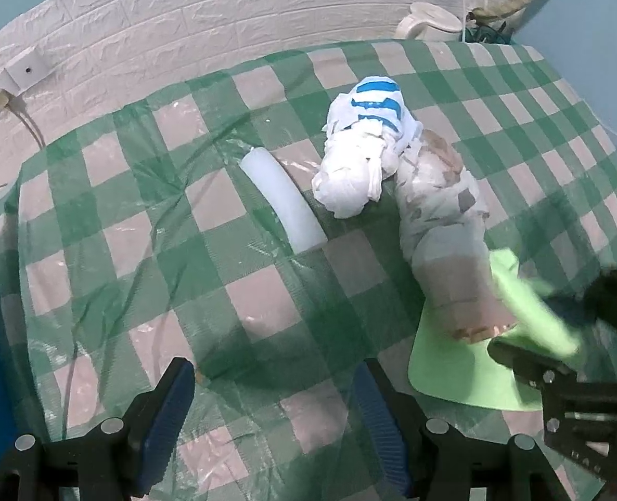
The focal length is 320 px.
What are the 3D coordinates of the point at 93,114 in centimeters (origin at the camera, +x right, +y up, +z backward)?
(-47.4, 32.6, -55.7)

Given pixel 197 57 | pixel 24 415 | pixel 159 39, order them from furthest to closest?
pixel 197 57, pixel 159 39, pixel 24 415

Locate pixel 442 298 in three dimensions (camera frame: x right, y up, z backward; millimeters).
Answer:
(68, -23, -150)

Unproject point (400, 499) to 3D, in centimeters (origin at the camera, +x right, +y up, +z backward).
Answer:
(5.5, -13.2, -12.8)

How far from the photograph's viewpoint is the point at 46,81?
411 mm

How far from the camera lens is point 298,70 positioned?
0.681 feet

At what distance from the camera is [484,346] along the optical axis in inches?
6.58

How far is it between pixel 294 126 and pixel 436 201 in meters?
0.105

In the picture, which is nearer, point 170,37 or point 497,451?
point 497,451

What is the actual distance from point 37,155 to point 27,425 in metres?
0.190

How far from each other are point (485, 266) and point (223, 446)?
0.159m

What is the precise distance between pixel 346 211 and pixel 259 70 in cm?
12.5

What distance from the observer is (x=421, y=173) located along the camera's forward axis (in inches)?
6.27

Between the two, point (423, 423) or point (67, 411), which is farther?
point (67, 411)

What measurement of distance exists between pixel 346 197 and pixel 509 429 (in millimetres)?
172

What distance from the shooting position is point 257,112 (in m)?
0.199

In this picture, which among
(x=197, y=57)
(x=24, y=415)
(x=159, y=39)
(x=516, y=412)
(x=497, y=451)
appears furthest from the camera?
(x=197, y=57)

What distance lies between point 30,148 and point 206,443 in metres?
0.794

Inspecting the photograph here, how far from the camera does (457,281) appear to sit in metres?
0.144

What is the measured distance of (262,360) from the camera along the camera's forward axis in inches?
6.07

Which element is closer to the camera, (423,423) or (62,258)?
(423,423)

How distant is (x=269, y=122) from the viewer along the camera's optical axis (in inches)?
7.87

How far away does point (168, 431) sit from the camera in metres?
0.075
